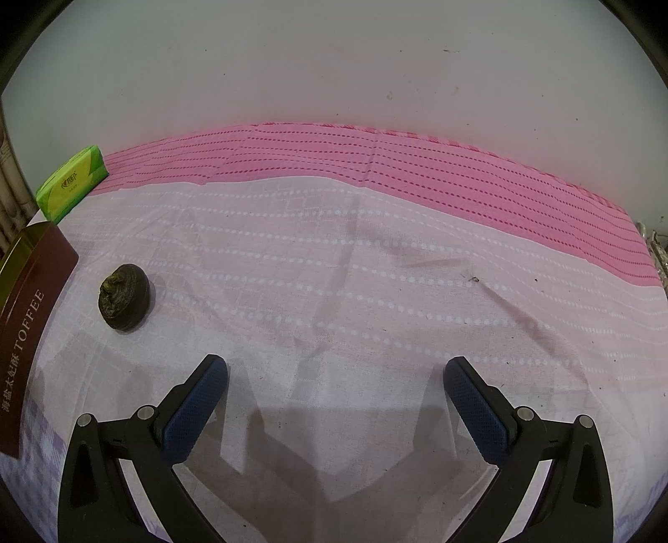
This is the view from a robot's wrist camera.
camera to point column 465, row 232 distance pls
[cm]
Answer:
approx. 16.7cm
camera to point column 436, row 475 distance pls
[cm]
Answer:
approx. 8.0cm
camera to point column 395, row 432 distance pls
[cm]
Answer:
approx. 9.2cm
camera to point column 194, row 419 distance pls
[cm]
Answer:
approx. 7.1cm
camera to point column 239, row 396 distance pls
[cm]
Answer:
approx. 10.2cm
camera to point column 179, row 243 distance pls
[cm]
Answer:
approx. 16.0cm
